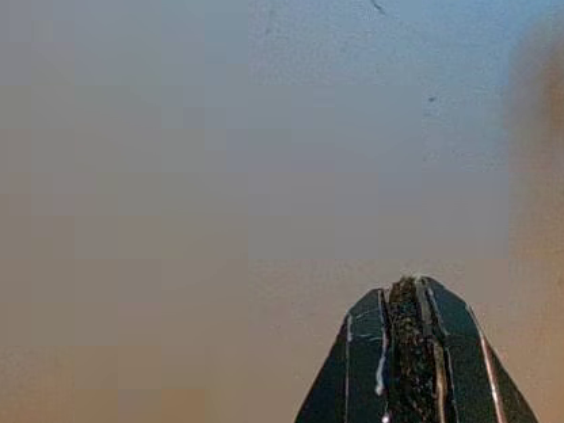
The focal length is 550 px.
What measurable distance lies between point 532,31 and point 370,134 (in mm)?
97

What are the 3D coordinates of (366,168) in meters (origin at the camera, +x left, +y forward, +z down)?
(-0.043, 0.278, -0.022)

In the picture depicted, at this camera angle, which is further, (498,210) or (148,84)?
(498,210)

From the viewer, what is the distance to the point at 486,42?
0.263 meters

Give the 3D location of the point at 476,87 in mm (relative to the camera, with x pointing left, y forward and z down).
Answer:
(-99, 274, -63)

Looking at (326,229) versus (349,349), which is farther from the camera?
(326,229)

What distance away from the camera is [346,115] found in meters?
0.262

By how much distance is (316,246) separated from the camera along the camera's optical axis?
291 millimetres

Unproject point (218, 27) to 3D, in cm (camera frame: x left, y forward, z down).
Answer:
(2.5, 22.8, -7.4)

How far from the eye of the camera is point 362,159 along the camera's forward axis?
275 millimetres

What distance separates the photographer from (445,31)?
0.838ft

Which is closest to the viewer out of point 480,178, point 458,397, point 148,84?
point 458,397

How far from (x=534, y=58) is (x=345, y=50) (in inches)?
4.20

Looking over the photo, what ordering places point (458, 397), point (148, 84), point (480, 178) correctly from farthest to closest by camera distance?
point (480, 178), point (148, 84), point (458, 397)

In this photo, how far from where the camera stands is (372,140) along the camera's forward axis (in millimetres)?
271

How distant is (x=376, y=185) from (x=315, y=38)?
8.2 centimetres

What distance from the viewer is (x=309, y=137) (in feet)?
0.859

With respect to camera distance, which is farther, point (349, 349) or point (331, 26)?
point (331, 26)

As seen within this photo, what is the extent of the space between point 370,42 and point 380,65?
0.012 m

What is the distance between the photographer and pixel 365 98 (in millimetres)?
260

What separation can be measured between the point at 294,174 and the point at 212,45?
0.234 feet

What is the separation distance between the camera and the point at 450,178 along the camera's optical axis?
0.970 feet
